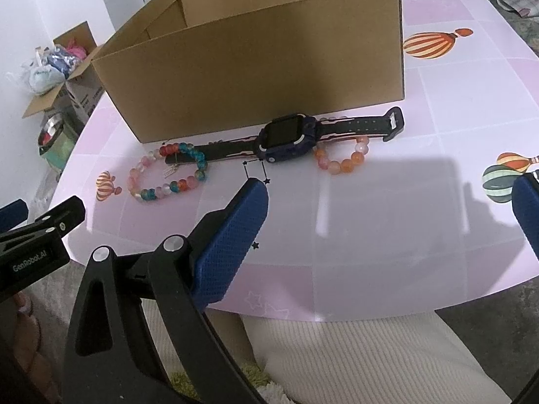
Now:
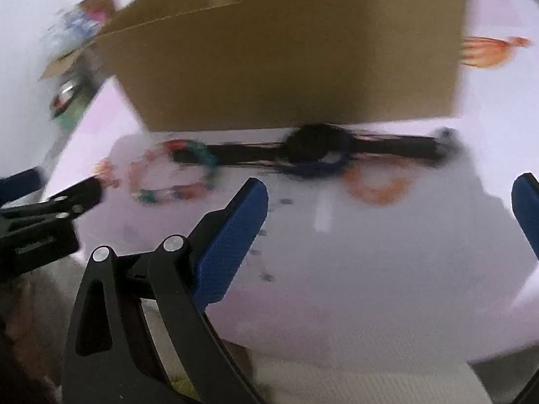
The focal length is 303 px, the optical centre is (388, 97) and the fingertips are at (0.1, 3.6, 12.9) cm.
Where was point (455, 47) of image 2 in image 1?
[397, 41]
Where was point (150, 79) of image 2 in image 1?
[143, 94]
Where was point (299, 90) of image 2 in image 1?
[270, 89]
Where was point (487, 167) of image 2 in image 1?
[436, 137]
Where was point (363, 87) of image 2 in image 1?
[322, 81]
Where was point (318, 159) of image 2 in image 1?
[290, 143]
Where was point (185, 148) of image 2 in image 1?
[177, 151]
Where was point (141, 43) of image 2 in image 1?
[130, 65]
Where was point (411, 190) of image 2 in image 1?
[370, 160]
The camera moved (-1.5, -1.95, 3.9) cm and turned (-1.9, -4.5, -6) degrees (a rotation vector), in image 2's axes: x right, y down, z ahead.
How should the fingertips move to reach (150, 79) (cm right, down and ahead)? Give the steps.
Match in image 1: (143, 94)
Lens distortion: too large to triangulate
Depth by eye ≈ 17.7 cm
Right of the camera ≈ -18.0 cm
Down from the camera ≈ -1.4 cm
From the fingertips = (right, down, depth) - fingertips = (-18.0, -1.4, 17.7) - (0.1, 3.6, 12.9) = (-18.1, -5.0, 4.8) cm
Between the fingers? no
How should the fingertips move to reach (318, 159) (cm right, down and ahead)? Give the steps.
Match in image 1: (290, 143)
Lens distortion: small
With the camera's turn undone = (290, 143) rotated by (1.9, 4.5, 6) degrees = (312, 123)
Shift in y = 123 - 159 = -36 px
Pixels from centre = 123 - 97 = 26 px
Depth = (focal length * move down - pixels from centre * move ahead) / shift = (303 * (-1.95) - 26 * 3.9) / (-36) = (-590.85 - 101.4) / (-36) = -692.25 / (-36) = 19.2 cm
Right of the camera ≈ -4.6 cm
Down from the camera ≈ 4.0 cm
From the fingertips = (right, down, depth) - fingertips = (-4.6, 4.0, 19.2) - (0.1, 3.6, 12.9) = (-4.7, 0.4, 6.3) cm
Between the fingers? no
